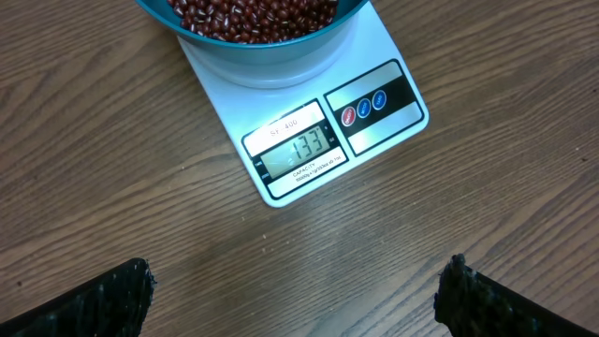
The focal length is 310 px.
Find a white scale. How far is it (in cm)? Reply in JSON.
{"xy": [314, 111], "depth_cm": 23.7}
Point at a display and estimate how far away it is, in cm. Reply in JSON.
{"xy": [306, 145], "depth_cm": 23.7}
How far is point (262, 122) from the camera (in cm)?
23.4
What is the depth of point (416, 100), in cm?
24.6
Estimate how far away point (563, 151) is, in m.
0.267
